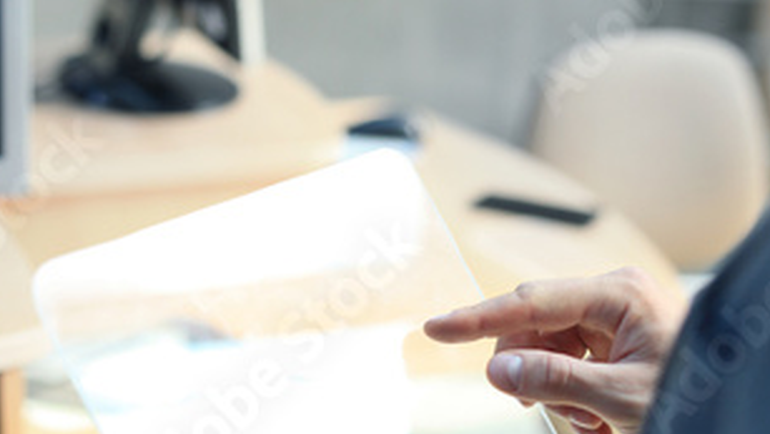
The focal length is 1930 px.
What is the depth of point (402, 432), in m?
1.855
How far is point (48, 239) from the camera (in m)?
2.734
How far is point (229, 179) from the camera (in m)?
3.011
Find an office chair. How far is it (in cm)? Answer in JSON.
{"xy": [663, 136], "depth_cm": 366.6}
